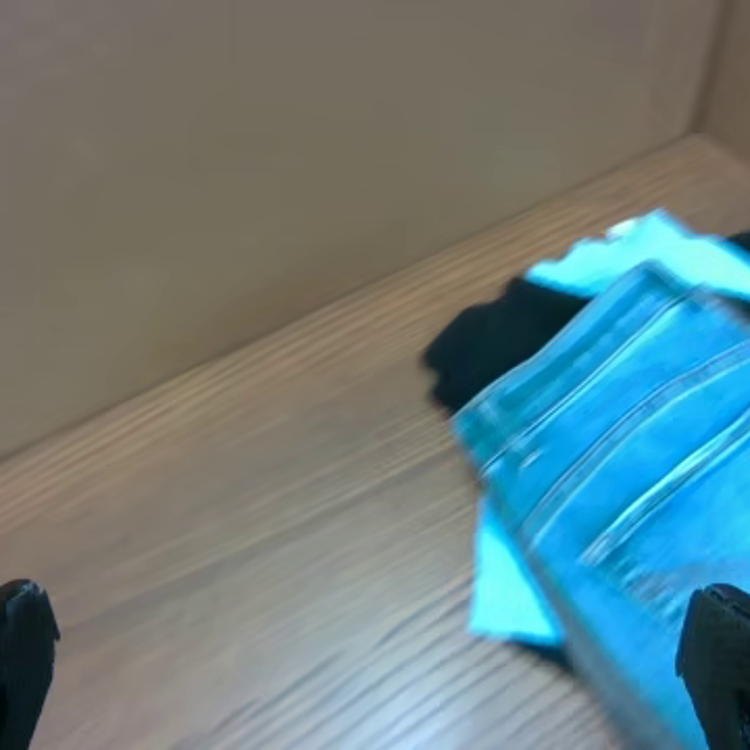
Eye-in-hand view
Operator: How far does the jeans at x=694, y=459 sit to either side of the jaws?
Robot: right by 7 in
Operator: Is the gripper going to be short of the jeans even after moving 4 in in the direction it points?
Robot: yes
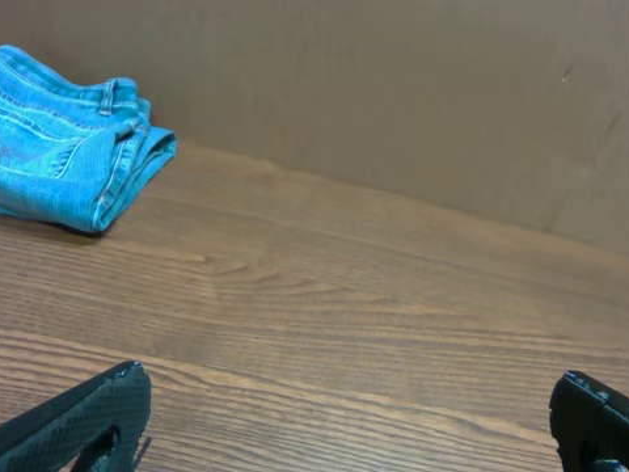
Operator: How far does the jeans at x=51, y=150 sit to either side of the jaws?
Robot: left by 11 in
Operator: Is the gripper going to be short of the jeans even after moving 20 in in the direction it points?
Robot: no
